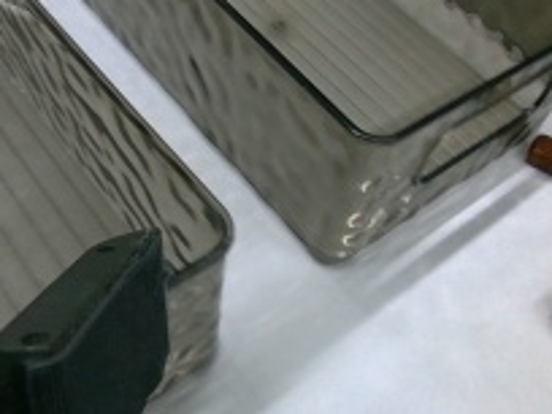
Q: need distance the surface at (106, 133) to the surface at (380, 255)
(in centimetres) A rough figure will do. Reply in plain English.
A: roughly 12 centimetres
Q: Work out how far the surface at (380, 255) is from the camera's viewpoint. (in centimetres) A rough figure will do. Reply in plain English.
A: It's about 24 centimetres away.
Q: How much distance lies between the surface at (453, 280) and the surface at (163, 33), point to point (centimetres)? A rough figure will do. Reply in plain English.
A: Around 16 centimetres, point to point.
